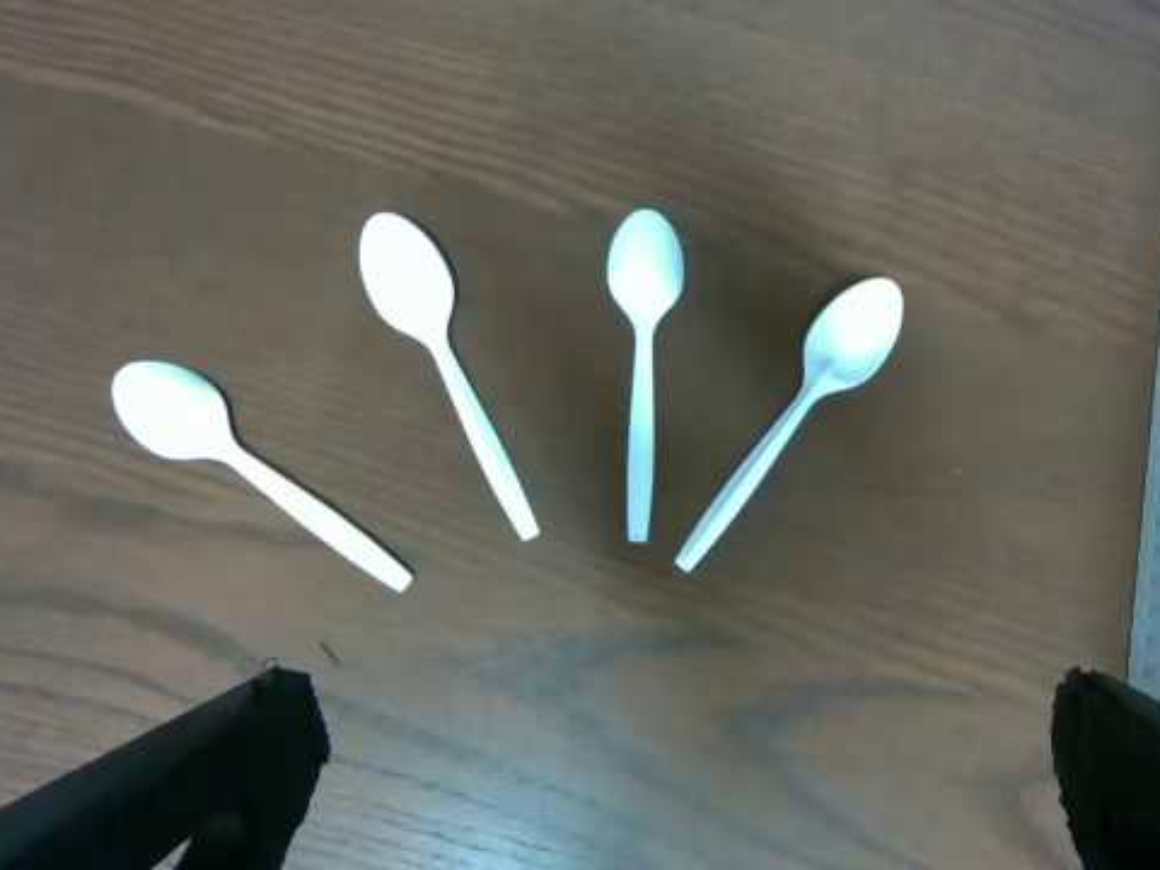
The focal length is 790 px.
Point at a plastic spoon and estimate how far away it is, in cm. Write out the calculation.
Pixel: (407, 274)
Opposite edges: (375, 215), (535, 535)
Apparent span = √((535 - 375)² + (535 - 215)²) = 358 px
Actual span ≈ 16.9 cm
Depth = focal length · actual span / apparent span = 790 · 16.9 / 358 = 37.3 cm
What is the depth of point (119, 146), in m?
0.386
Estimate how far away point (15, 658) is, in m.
0.318
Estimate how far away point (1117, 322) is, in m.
0.398
